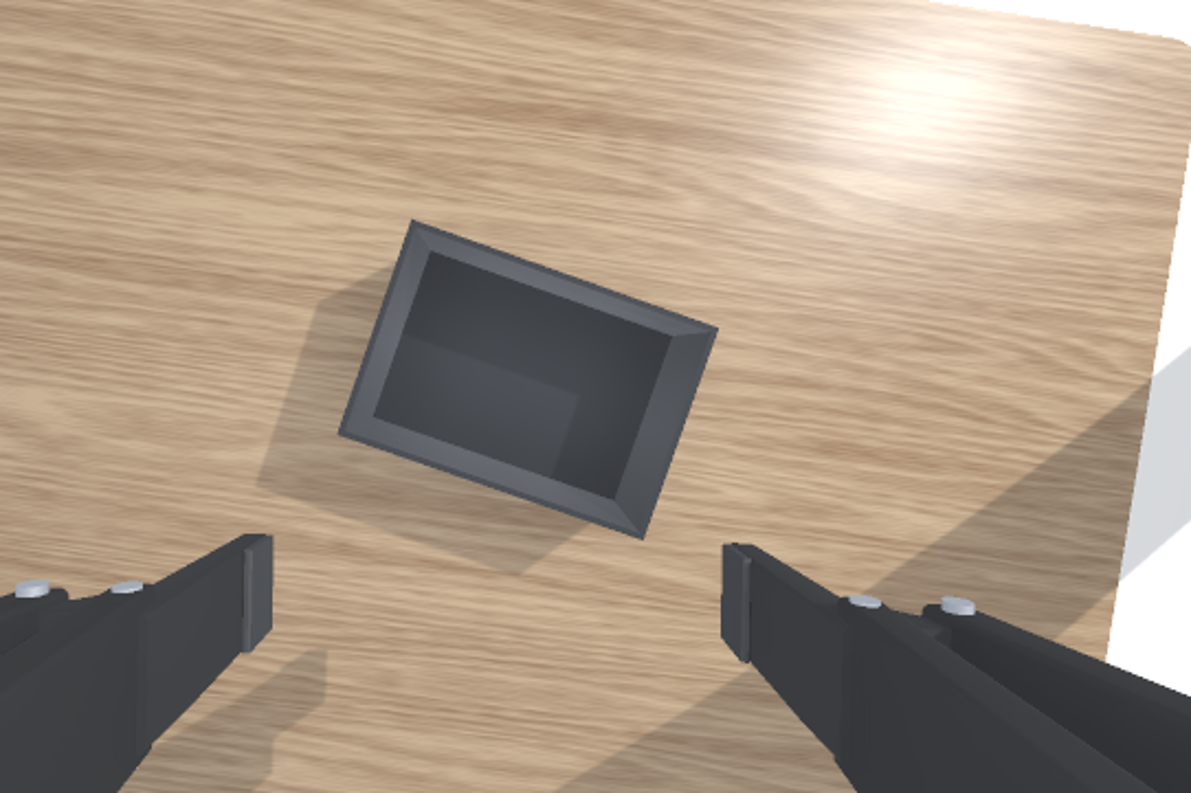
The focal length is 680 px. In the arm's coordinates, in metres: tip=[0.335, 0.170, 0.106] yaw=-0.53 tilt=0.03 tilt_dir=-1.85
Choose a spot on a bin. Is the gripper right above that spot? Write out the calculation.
Bin: pixel (528, 381)
Where the gripper would land: (498, 467)
Error right in the image ≈ 0.014 m
Error up in the image ≈ 0.042 m
Image right, in the arm's axes = (cos(yaw), sin(yaw)) = (cos(-0.53), sin(-0.53)) = (0.863, -0.506)
Image up, in the arm's axes = (-sin(yaw), cos(yaw)) = (0.506, 0.863)
Move = error right × image right + error up × image up = 0.014 × (0.863, -0.506) + 0.042 × (0.506, 0.863) = (0.033, 0.029) m
Goal = tip + move = (0.335, 0.170) + (0.033, 0.029) = (0.368, 0.199) m
Length of the move = √(0.033² + 0.029²) = 0.044 m
Lined up (within 0.02 m)? 0.044 ≥ 0.02, so no
